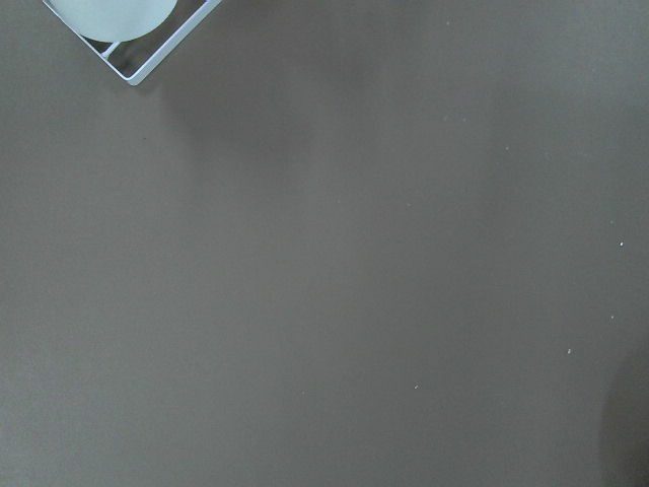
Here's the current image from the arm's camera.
(1) What's the depth to the spot at x=214, y=101? Give it in cm. Tell me briefly.
Solution: It's about 35.6 cm away.
(2) Has the spot at x=191, y=162 got more than 48 cm of space between it and the camera? True or false?
Solution: false
(3) Has the spot at x=620, y=303 got more than 20 cm of space between it and the camera? True or false?
Solution: true
(4) What's the depth to the spot at x=278, y=381? Give it in cm. Tell me briefly.
Solution: 36.7 cm, roughly.
(5) Please estimate how far the spot at x=191, y=162 lies from the spot at x=620, y=303. Give it in cm. Tell me briefly.
Solution: Roughly 36.2 cm in a straight line.
(6) Distance of the spot at x=617, y=52 from the lens? Give it in cm. Tell me briefly.
Solution: I'd say 37.9 cm.
